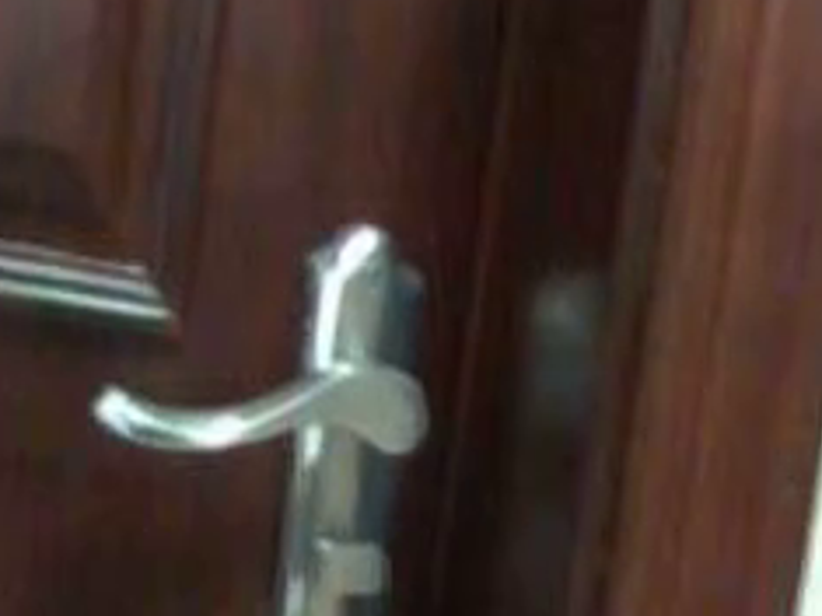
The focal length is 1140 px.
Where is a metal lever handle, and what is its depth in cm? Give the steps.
Position in the image: (376, 400)
Edge pixels: (96, 409), (424, 409)
Size in the image = 424 - 96 = 328 px
Real size ≈ 11.5 cm
Distance from the camera = focal length × real size / size in the image = 1140 × 11.5 / 328 = 40.0 cm
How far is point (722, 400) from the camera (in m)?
0.357
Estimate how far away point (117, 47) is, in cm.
40.6
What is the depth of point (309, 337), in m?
0.431
